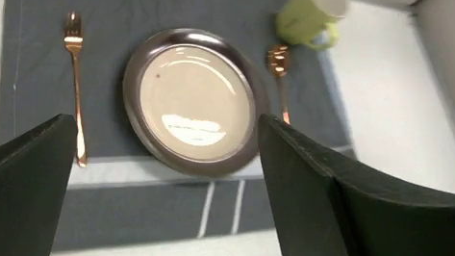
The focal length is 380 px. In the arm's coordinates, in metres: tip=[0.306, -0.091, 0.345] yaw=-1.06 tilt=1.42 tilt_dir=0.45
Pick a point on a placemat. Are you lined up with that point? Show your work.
Placemat: pixel (128, 199)
Going straight down, the gripper lands at: (64, 231)
Offset right in the image ≈ 0.070 m
Offset up in the image ≈ 0.039 m
Image right, in the arm's axes = (cos(yaw), sin(yaw)) = (cos(-1.06), sin(-1.06)) = (0.489, -0.872)
Image up, in the arm's axes = (-sin(yaw), cos(yaw)) = (0.872, 0.489)
Move = offset right × image right + offset up × image up = 0.070 × (0.489, -0.872) + 0.039 × (0.872, 0.489) = (0.068, -0.042) m
Target = tip + move = (0.306, -0.091) + (0.068, -0.042) = (0.374, -0.133) m
Length of the move = √(0.068² + (-0.042)²) = 0.080 m
Lined up (within 0.02 m)? 0.080 ≥ 0.02, so no
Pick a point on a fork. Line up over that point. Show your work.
Fork: pixel (74, 38)
Going straight down, the gripper lands at: (64, 231)
Offset right in the image ≈ -0.023 m, after correcting for the viewing angle (in raw pixels, the point is right of the landing spot)
Offset up in the image ≈ 0.242 m
Image right, in the arm's axes = (cos(yaw), sin(yaw)) = (cos(-1.06), sin(-1.06)) = (0.489, -0.872)
Image up, in the arm's axes = (-sin(yaw), cos(yaw)) = (0.872, 0.489)
Move = offset right × image right + offset up × image up = -0.023 × (0.489, -0.872) + 0.242 × (0.872, 0.489) = (0.200, 0.138) m
Target = tip + move = (0.306, -0.091) + (0.200, 0.138) = (0.506, 0.047) m
Length of the move = √(0.200² + 0.138²) = 0.243 m
Lined up to begin with (within 0.02 m)? 0.243 ≥ 0.02, so no
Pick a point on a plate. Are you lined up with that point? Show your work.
Plate: pixel (193, 93)
Going straight down, the gripper lands at: (64, 231)
Offset right in the image ≈ 0.155 m
Offset up in the image ≈ 0.192 m
Image right, in the arm's axes = (cos(yaw), sin(yaw)) = (cos(-1.06), sin(-1.06)) = (0.489, -0.872)
Image up, in the arm's axes = (-sin(yaw), cos(yaw)) = (0.872, 0.489)
Move = offset right × image right + offset up × image up = 0.155 × (0.489, -0.872) + 0.192 × (0.872, 0.489) = (0.243, -0.041) m
Target = tip + move = (0.306, -0.091) + (0.243, -0.041) = (0.549, -0.132) m
Length of the move = √(0.243² + (-0.041)²) = 0.246 m
Lined up (within 0.02 m)? 0.246 ≥ 0.02, so no
